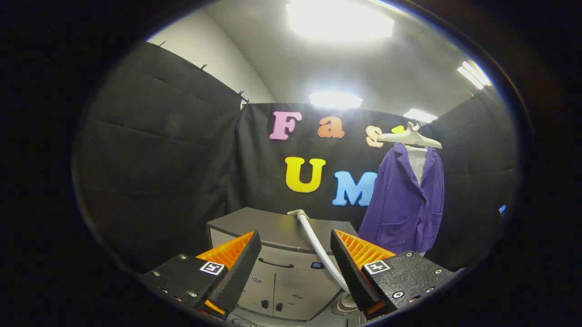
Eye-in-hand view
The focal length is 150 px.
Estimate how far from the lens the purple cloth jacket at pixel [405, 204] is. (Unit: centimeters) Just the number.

47.9

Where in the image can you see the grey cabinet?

[273, 254]

